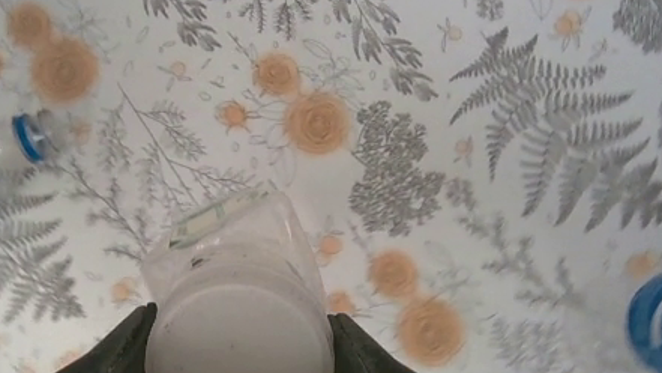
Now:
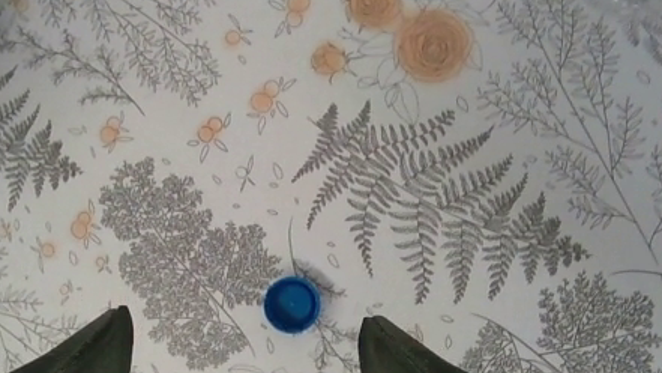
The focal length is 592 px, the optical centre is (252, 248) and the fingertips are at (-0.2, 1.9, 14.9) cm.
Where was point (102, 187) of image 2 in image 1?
[98, 338]
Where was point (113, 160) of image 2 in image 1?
[116, 316]
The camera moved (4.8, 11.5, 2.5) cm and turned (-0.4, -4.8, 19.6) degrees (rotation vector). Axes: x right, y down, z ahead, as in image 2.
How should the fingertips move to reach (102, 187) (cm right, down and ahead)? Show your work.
Same point in image 1: (98, 338)
Lens distortion: small
Corrected for the turn = (98, 338) rotated by (0.4, 4.8, -19.6) degrees = (187, 370)
Shift in y = 370 - 187 = 183 px
Pixels from centre = 370 - 248 = 122 px
Depth = (focal length * move down - pixels from centre * move ahead) / shift = (592 * 11.5 - 122 * 2.5) / 183 = (6808 - 305) / 183 = 6503 / 183 = 35.5 cm
Right of the camera = (x - centre x) * depth / focal length = (102 - 252) * 35.5 / 592 = -9.0 cm
Down from the camera = (y - centre y) * depth / focal length = (187 - 248) * 35.5 / 592 = -3.7 cm
From the fingertips = (right, down, depth) - fingertips = (-9.0, -3.7, 35.5) - (-0.2, 1.9, 14.9) = (-8.8, -5.6, 20.6) cm
Between the fingers? no
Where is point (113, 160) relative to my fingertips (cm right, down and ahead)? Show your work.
Same point in image 1: (116, 316)
Lens distortion: small
Corrected for the turn = (116, 316) rotated by (0.4, 4.8, -19.6) degrees = (196, 344)
Shift in y = 344 - 160 = 184 px
Pixels from centre = 344 - 248 = 96 px
Depth = (focal length * move down - pixels from centre * move ahead) / shift = (592 * 11.5 - 96 * 2.5) / 184 = (6808 - 240) / 184 = 6568 / 184 = 35.7 cm
Right of the camera = (x - centre x) * depth / focal length = (113 - 252) * 35.7 / 592 = -8.4 cm
Down from the camera = (y - centre y) * depth / focal length = (160 - 248) * 35.7 / 592 = -5.3 cm
From the fingertips = (right, down, depth) - fingertips = (-8.4, -5.3, 35.7) - (-0.2, 1.9, 14.9) = (-8.2, -7.2, 20.8) cm
Between the fingers? no
